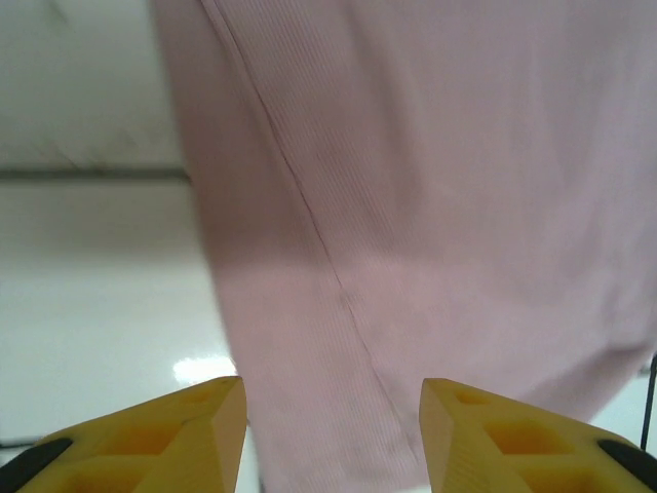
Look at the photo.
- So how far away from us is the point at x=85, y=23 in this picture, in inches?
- 5.2in
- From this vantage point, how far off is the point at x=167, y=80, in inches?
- 5.5in
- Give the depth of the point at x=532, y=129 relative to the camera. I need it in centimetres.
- 17.0cm
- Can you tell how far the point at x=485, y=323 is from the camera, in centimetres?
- 18.2cm
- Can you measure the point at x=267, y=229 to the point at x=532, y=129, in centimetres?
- 11.8cm
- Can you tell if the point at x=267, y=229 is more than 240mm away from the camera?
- no
